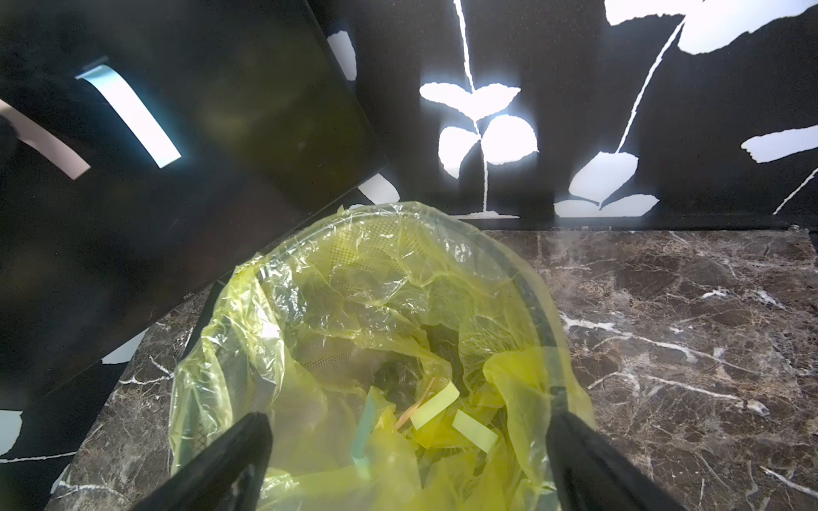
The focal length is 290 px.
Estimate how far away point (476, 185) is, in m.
0.484
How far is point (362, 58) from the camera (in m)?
0.349
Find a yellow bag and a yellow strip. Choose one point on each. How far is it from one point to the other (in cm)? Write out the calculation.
Yellow bag: pixel (390, 304), depth ≈ 31.8 cm
Yellow strip: pixel (444, 398), depth ≈ 35.2 cm
Difference across the image ≈ 12.9 cm
Depth difference = 35.2 − 31.8 = 3.4 cm
Total distance = √(difference across the image² + depth difference²) = √(12.9² + 3.4²) = 13.3 cm
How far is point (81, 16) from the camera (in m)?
0.185
